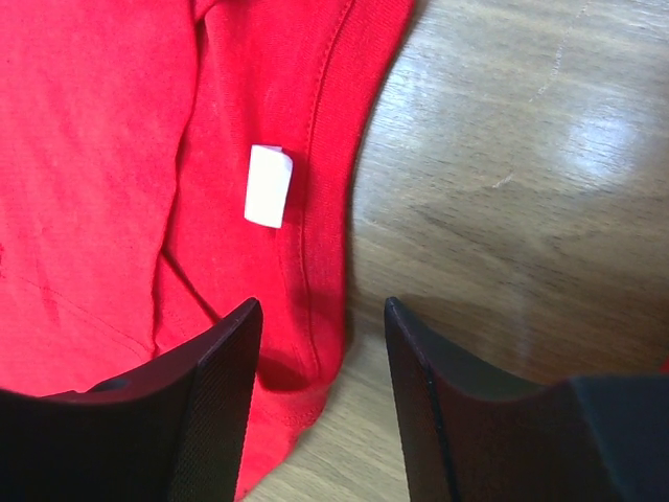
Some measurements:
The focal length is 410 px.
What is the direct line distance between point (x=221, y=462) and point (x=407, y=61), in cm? My estimate is 12.2cm.
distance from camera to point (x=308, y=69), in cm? That's 13.5cm.
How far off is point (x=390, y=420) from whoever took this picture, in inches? 6.6in from the camera.
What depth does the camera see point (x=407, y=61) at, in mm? The depth is 124mm.
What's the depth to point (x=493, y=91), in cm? It's about 11.8cm away.
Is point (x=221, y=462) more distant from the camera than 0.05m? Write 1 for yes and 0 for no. 1
